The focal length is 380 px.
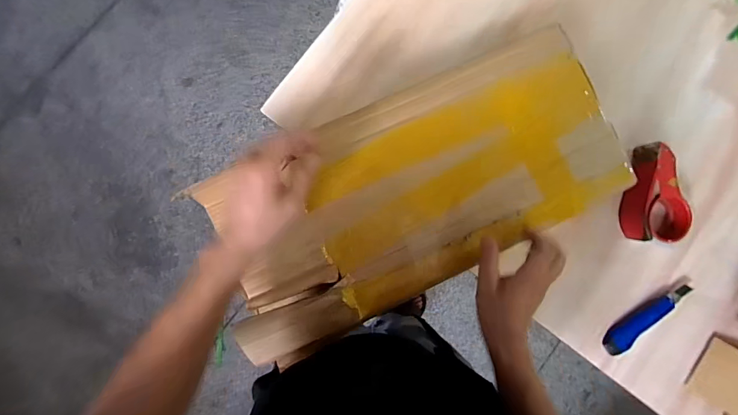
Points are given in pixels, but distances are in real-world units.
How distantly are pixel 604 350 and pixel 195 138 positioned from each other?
4.398ft

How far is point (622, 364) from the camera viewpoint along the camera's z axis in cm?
66.1

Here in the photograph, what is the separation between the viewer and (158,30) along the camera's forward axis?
133.8 cm

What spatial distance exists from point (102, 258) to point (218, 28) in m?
0.906

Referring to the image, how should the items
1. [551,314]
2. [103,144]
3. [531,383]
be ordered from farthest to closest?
[103,144]
[551,314]
[531,383]

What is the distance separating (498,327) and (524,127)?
266 mm

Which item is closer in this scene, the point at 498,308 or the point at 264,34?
the point at 498,308

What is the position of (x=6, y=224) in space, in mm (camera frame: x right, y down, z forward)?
(-1190, 57, 1259)

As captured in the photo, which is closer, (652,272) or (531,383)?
(531,383)

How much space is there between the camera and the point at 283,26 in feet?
4.509

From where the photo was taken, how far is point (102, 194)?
4.310 ft

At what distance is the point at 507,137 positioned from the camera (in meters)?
0.505

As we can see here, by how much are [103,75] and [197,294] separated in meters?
1.345

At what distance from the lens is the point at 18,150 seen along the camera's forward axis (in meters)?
1.255

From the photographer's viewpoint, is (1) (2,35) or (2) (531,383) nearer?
(2) (531,383)

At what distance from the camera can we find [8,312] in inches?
52.37

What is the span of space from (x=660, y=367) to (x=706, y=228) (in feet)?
0.863

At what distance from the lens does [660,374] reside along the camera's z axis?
2.213 ft

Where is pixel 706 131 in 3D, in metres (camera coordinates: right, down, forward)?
(0.615, -0.139, 0.671)

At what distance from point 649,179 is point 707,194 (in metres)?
0.176

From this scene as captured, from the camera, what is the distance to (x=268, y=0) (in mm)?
1387

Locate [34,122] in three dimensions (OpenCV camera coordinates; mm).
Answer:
(-1113, -283, 1273)

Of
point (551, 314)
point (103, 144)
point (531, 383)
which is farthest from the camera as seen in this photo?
point (103, 144)
